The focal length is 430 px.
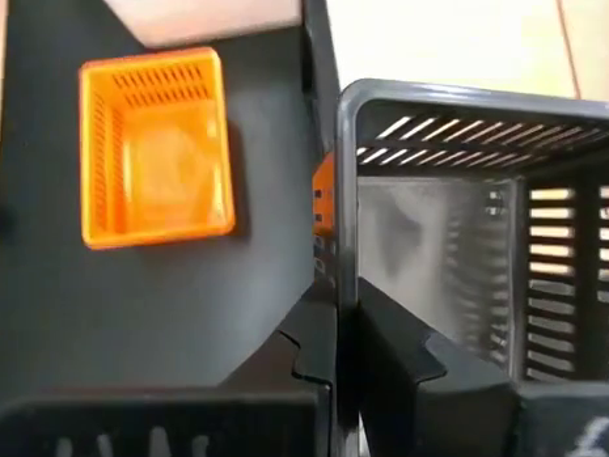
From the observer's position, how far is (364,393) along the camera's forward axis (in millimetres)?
87

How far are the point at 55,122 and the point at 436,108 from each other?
1.337ft

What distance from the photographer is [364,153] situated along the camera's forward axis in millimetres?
142

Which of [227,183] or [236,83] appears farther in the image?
[236,83]

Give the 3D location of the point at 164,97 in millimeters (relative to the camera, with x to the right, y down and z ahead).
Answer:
(-127, -119, 390)

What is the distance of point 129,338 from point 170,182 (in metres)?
0.138

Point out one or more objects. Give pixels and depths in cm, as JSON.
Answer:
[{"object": "black slotted plastic basket", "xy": [508, 244], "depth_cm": 17.2}]

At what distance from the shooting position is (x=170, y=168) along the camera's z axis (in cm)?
38.7

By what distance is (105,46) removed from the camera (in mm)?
422

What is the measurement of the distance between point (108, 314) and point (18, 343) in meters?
0.077

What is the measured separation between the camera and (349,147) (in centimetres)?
9.4

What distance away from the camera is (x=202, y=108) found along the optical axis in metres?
0.400

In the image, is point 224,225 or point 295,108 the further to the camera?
point 295,108

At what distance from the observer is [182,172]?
386 mm

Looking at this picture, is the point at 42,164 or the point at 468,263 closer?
the point at 468,263

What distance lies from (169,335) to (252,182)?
0.487 feet

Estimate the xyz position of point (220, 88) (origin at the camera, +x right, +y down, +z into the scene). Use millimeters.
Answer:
(-68, -113, 346)

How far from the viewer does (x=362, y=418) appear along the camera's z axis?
0.299 feet
